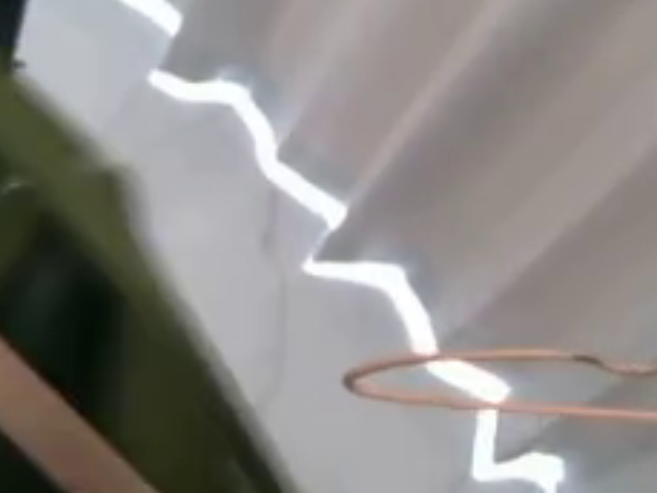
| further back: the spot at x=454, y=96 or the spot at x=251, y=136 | the spot at x=251, y=136 |
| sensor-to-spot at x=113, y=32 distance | 1.6 metres |
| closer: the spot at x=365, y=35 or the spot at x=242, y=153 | the spot at x=365, y=35 |
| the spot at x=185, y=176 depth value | 1.5 metres |
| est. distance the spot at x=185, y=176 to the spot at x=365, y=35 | 0.4 metres |
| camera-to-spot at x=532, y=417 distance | 1.4 metres |
